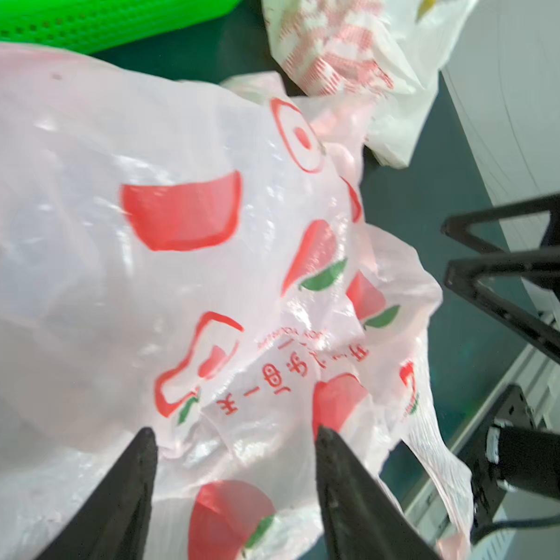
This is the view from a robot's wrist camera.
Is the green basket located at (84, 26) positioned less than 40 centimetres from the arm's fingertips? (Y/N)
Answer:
Y.
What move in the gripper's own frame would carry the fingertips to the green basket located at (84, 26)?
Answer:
Left by 9.1 centimetres, then up by 12.6 centimetres, then forward by 16.4 centimetres.
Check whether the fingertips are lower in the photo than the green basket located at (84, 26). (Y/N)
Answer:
Y.
